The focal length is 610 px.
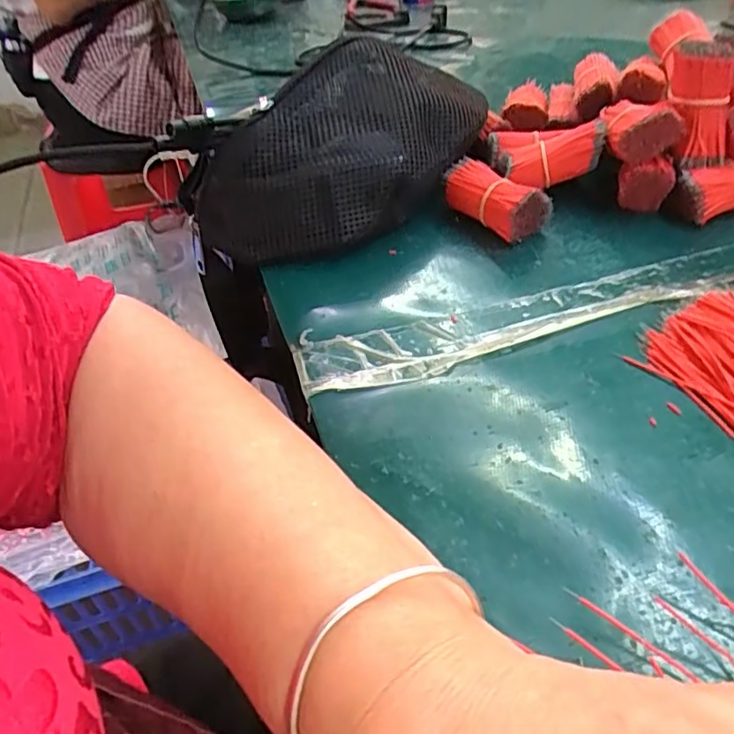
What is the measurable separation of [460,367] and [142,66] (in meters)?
1.01

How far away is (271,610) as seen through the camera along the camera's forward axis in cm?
18.3

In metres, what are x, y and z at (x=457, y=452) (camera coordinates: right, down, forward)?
(0.042, 0.039, 0.281)

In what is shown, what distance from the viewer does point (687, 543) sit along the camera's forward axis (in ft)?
0.80

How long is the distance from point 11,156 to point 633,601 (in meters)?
2.34

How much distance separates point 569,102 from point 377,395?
0.34 meters

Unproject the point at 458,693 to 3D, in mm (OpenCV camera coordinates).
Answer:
(24, 85, 159)

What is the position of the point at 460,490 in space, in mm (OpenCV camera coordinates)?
(41, 54, 268)

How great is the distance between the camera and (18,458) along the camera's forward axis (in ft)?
0.73

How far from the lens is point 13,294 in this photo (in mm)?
230

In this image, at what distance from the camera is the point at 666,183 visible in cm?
41.0

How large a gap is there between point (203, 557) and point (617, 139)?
37.1cm

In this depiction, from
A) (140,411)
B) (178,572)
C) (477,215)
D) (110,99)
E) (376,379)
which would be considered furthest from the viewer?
(110,99)

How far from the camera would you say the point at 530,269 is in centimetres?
38.8

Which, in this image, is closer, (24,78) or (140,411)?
(140,411)

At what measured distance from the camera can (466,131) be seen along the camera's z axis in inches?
17.26

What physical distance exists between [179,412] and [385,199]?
0.762ft

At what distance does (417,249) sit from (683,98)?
19.5cm

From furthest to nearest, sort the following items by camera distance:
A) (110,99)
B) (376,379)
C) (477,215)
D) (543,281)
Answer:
(110,99) → (477,215) → (543,281) → (376,379)

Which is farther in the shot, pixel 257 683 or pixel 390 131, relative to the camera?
pixel 390 131

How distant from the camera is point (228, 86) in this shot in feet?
2.41

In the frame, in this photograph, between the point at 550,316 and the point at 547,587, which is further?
the point at 550,316

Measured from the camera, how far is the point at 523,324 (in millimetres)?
347
